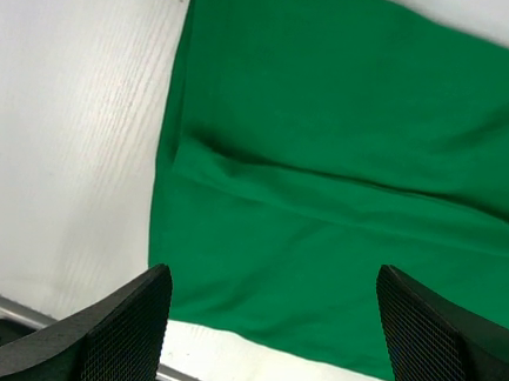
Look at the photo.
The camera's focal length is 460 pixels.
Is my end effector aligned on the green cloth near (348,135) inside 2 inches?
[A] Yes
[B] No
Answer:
[B] No
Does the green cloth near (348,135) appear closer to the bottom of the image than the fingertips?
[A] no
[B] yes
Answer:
[A] no
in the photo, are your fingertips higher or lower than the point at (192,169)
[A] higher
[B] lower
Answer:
[B] lower
